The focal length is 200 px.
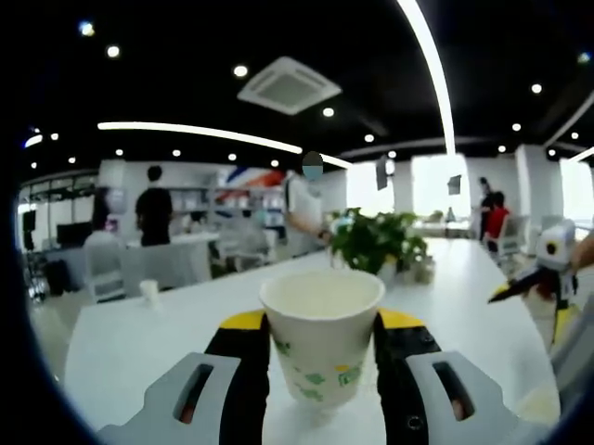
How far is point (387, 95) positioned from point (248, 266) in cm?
314.3

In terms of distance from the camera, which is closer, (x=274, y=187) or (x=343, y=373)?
(x=343, y=373)

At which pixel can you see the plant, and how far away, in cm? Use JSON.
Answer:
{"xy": [376, 242], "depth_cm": 60.7}

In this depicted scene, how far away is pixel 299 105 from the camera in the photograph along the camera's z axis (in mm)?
2270

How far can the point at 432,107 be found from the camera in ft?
8.602

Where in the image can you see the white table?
(140, 343)

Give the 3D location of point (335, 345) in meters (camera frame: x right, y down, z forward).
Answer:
(0.008, 0.054, 0.079)

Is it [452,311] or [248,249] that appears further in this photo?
[248,249]

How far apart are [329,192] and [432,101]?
4.653 metres

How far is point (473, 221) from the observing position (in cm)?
317.7

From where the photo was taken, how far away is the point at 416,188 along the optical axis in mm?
5020

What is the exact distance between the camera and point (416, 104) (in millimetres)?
2653

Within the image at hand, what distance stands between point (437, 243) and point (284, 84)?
224.5 centimetres

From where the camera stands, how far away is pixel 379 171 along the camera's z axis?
82.77 inches

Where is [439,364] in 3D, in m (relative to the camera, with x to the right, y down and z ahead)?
(0.046, 0.051, 0.050)

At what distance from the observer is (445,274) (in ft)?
2.456

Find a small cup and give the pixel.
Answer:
[148, 292]

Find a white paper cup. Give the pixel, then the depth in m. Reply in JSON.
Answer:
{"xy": [321, 336], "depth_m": 0.077}

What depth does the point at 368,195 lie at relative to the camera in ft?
19.058

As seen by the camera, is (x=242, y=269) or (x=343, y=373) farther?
(x=242, y=269)

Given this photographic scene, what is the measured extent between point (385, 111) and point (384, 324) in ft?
12.898
